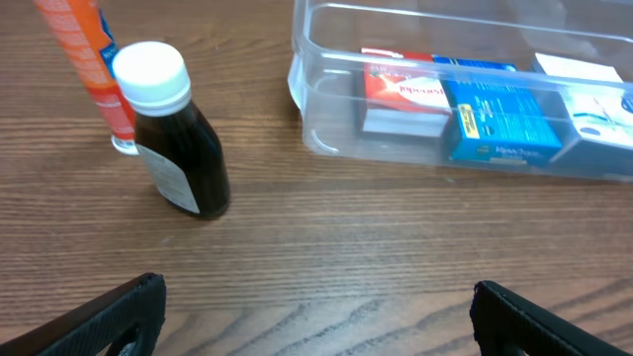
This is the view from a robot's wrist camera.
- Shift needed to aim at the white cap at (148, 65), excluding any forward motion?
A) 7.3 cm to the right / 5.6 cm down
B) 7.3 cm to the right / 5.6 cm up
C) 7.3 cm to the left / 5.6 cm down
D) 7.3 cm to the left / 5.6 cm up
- D
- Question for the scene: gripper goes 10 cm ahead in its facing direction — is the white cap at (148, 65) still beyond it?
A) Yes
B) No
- B
